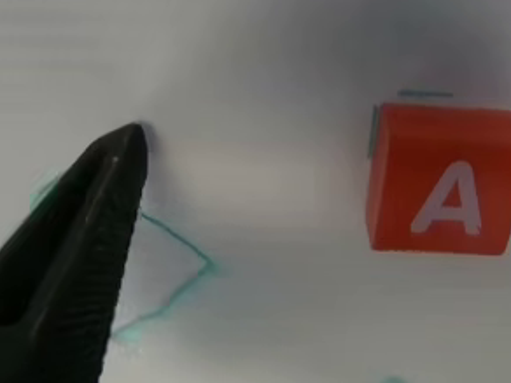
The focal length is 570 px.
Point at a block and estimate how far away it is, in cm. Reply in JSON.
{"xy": [452, 154], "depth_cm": 11.1}
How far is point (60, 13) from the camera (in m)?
0.11
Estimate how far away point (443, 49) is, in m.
0.12
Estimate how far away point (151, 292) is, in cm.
14.7
